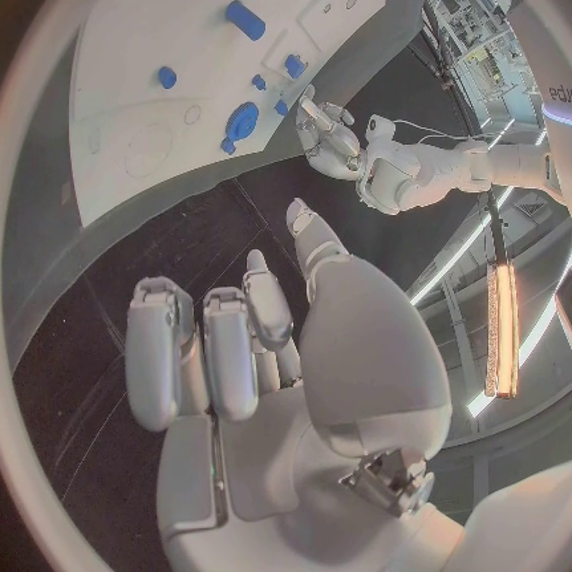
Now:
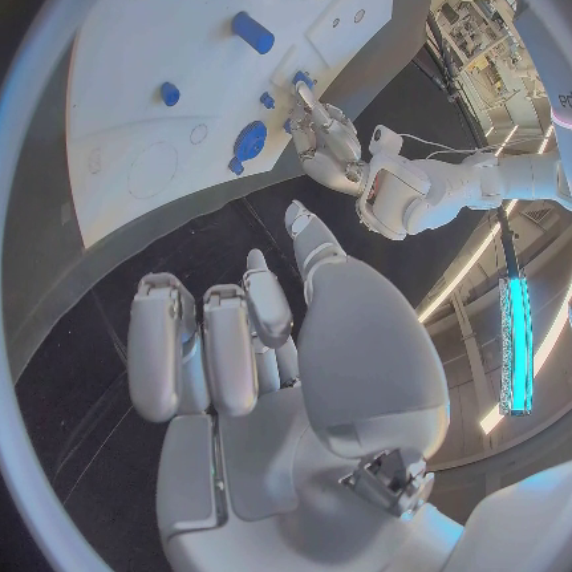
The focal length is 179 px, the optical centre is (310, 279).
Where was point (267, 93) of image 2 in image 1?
[259, 75]
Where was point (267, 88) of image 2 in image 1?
[259, 70]
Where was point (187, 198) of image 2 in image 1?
[181, 177]
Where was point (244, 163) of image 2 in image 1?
[236, 143]
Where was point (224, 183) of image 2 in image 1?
[216, 163]
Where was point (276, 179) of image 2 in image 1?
[268, 160]
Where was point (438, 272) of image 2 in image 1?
[429, 257]
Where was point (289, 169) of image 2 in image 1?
[282, 150]
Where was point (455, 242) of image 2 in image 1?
[446, 228]
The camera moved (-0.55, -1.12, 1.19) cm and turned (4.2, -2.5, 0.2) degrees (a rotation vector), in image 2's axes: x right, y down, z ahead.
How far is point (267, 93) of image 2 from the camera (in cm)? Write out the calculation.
Match in image 1: (259, 75)
Lens distortion: too large to triangulate
Depth ≈ 19.8 cm
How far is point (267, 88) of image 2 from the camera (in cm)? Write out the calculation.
Match in image 1: (259, 70)
Lens distortion: too large to triangulate
Depth ≈ 19.0 cm
